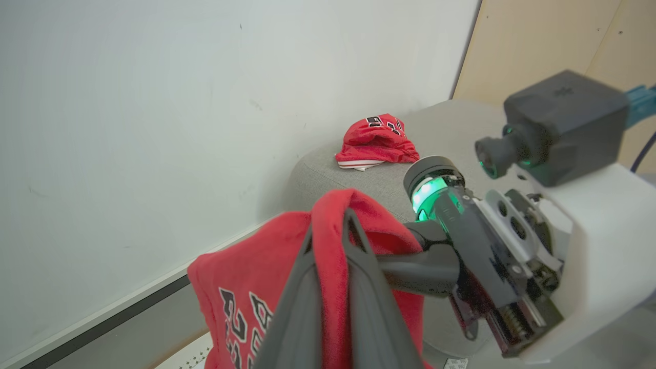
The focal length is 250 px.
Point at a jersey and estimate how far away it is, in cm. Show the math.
Location: (376, 141)
Edges: (371, 117), (378, 164)
Apparent size = √((378 − 371)² + (164 − 117)²) = 48 px
Actual size ≈ 11.3 cm
Depth = focal length × actual size / apparent size = 250 × 11.3 / 48 = 58.9 cm
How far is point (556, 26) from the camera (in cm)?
111.5
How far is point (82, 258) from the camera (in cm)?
46.8
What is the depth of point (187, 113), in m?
0.506
